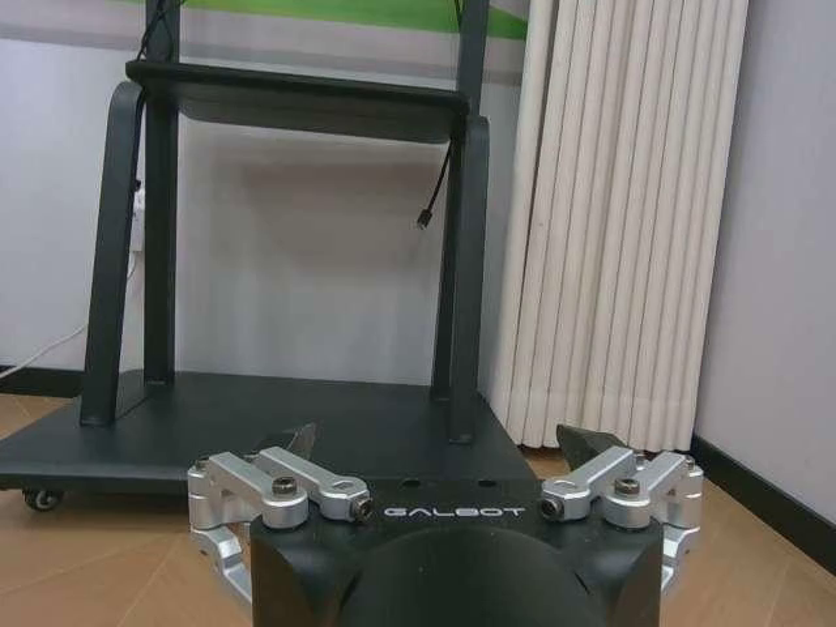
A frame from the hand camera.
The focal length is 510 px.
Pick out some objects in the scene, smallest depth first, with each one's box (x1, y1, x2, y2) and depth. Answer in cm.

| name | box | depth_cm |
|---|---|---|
| black metal rolling stand | [0, 0, 530, 492] | 72.1 |
| white curtain | [489, 0, 747, 451] | 86.9 |

